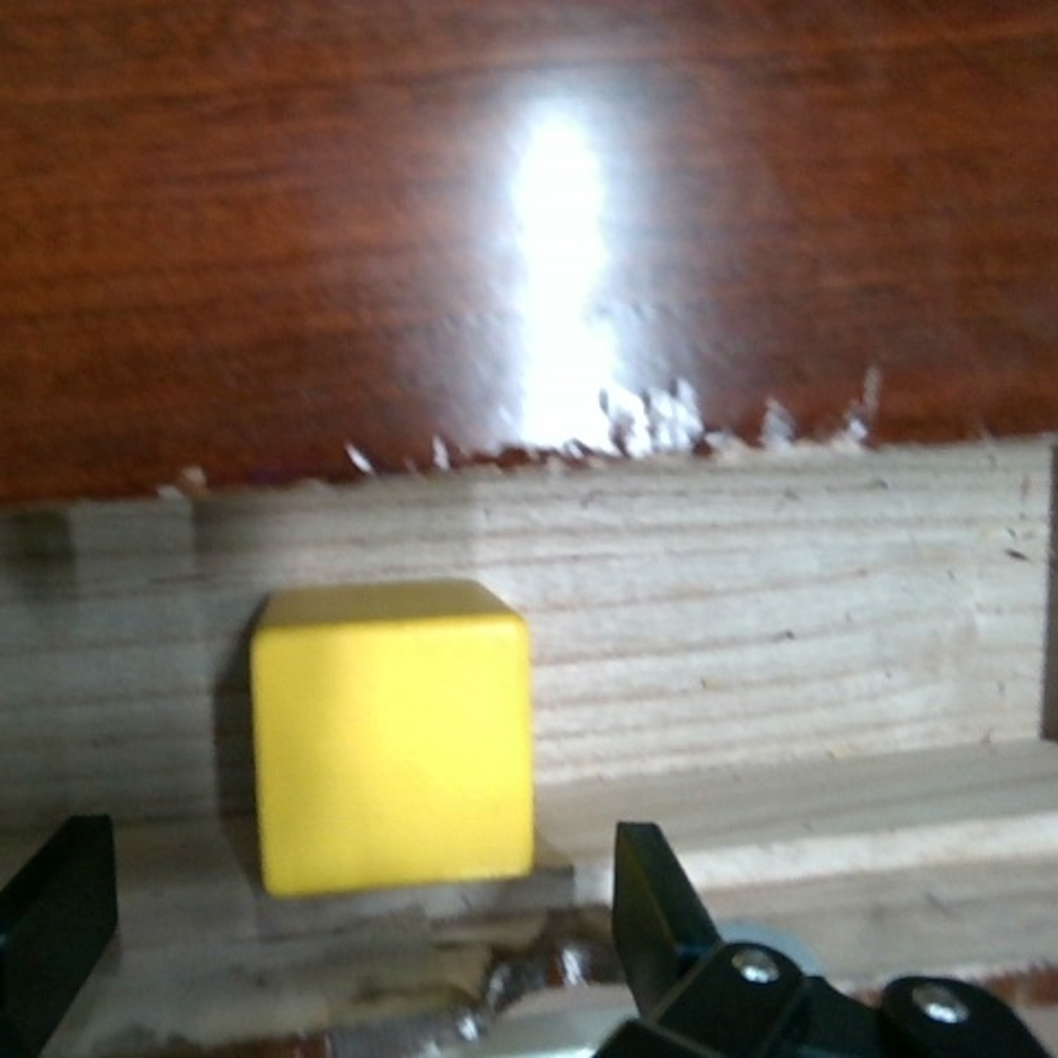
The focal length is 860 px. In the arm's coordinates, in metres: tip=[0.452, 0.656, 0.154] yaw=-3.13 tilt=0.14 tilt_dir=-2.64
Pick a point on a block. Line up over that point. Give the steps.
Block: at (391, 735)
Going straight down, the gripper lands at: (372, 842)
Error right in the picture ≈ 0.003 m
Error up in the picture ≈ 0.024 m
Picture right, in the arm's axes = (cos(yaw), sin(yaw)) = (cos(-3.13), sin(-3.13)) = (-1.000, -0.012)
Picture up, in the arm's axes = (-sin(yaw), cos(yaw)) = (0.012, -1.000)
Move = error right × picture right + error up × picture up = 0.003 × (-1.000, -0.012) + 0.024 × (0.012, -1.000) = (-0.003, -0.024) m
Goal = tip + move = (0.452, 0.656) + (-0.003, -0.024) = (0.449, 0.632) m
Distance to move = √((-0.003)² + (-0.024)²) = 0.024 m
Lined up before the move (within 0.02 m)? 0.024 ≥ 0.02, so no
